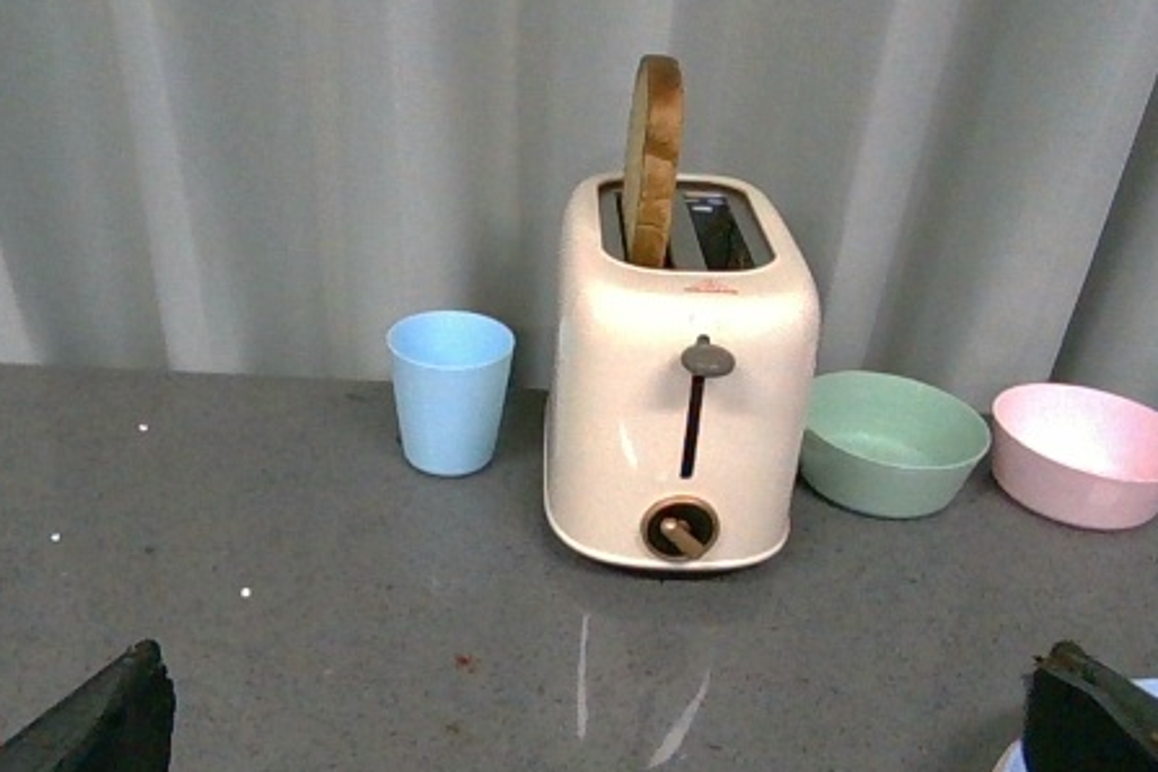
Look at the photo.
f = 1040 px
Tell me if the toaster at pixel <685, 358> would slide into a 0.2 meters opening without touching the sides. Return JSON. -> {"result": true}
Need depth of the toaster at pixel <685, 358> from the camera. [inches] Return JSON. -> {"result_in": 19}
